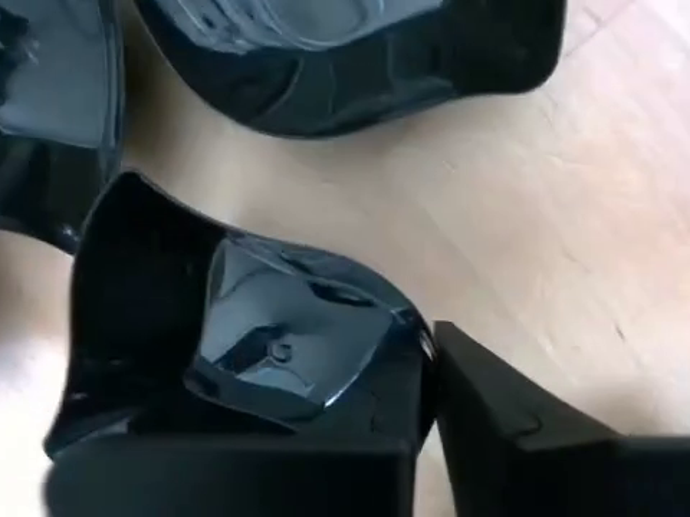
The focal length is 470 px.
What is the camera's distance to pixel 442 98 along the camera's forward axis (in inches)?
3.79

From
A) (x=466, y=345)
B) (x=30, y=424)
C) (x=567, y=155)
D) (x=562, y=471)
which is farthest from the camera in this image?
(x=30, y=424)

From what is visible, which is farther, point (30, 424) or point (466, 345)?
point (30, 424)

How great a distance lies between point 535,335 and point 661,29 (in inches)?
3.14

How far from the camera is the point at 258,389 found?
0.118m

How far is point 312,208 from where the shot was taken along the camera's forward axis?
5.05 inches

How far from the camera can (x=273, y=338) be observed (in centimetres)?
11.7

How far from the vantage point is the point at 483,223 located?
4.70 inches

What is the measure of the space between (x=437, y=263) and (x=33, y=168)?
0.111m

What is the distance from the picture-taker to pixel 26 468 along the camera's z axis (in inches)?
7.11

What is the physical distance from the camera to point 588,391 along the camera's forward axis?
0.125 m

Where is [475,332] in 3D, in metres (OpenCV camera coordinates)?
(0.037, 0.021, 0.128)

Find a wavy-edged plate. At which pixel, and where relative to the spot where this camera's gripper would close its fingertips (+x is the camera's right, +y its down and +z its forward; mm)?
[232,352], offset (-47, 5, 12)

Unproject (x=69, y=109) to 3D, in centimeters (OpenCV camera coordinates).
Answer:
(-7.1, -3.9, 12.4)

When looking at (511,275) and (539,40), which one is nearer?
(539,40)

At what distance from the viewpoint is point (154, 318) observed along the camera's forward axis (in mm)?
119

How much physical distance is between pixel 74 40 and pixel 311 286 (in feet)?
0.283

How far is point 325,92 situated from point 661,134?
3.15 inches
